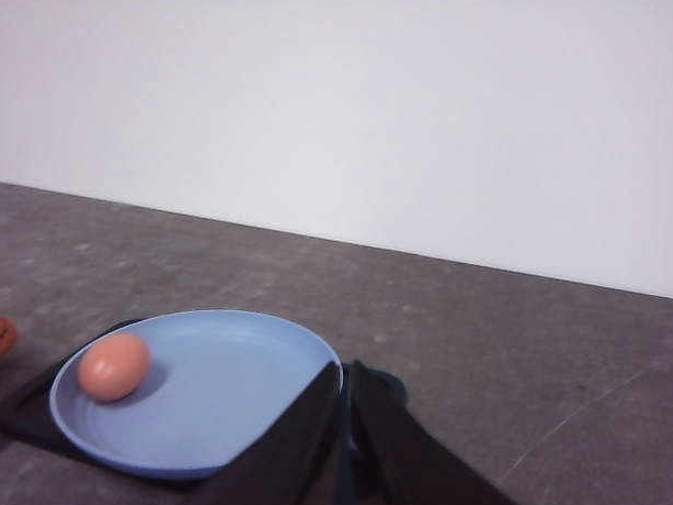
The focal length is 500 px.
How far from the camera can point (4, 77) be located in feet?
2.786

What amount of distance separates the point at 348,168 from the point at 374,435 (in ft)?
2.226

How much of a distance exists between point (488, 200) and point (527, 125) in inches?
4.36

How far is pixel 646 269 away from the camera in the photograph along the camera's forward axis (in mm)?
681

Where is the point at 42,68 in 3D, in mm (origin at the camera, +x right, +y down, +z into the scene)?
(-481, -301, 825)

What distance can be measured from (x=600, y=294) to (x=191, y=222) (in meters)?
0.611

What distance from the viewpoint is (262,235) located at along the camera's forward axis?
77.0cm

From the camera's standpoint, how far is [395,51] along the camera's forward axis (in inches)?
26.65

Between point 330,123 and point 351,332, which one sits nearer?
point 351,332

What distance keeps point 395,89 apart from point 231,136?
26.4cm

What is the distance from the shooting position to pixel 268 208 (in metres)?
0.800

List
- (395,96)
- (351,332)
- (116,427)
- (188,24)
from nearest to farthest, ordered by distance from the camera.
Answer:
(116,427) → (351,332) → (395,96) → (188,24)

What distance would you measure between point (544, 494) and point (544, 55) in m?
0.526

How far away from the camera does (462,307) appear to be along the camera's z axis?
23.36 inches

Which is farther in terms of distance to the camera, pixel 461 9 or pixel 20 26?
pixel 20 26

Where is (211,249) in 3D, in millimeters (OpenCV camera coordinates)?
(-174, -5, 696)

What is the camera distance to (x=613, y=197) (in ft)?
2.176

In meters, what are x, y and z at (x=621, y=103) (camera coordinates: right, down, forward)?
(0.360, -0.187, 0.627)

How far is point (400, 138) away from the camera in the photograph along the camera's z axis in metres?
0.712

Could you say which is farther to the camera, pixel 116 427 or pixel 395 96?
pixel 395 96

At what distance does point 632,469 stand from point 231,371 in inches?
12.20

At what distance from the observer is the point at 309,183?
769mm

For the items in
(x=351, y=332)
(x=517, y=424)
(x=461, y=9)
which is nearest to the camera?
(x=517, y=424)
